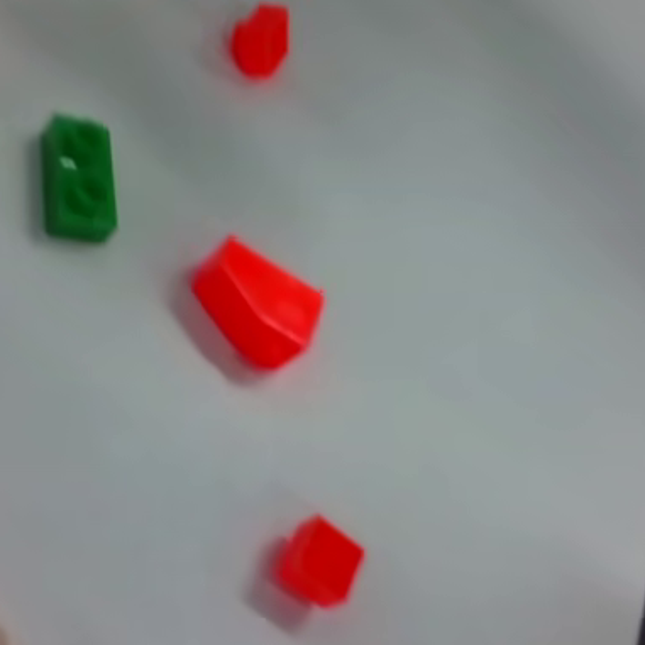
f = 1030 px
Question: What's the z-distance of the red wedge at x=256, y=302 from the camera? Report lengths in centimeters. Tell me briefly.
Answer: From the viewpoint of this photo, the red wedge at x=256, y=302 is 26.1 centimeters away.

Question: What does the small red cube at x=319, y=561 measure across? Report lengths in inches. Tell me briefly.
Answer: To grasp the small red cube at x=319, y=561, the gripper must open about 0.7 inches.

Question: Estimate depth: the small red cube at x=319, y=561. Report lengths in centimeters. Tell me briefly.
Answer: Along the camera's viewing axis, the small red cube at x=319, y=561 is 24.1 centimeters out.

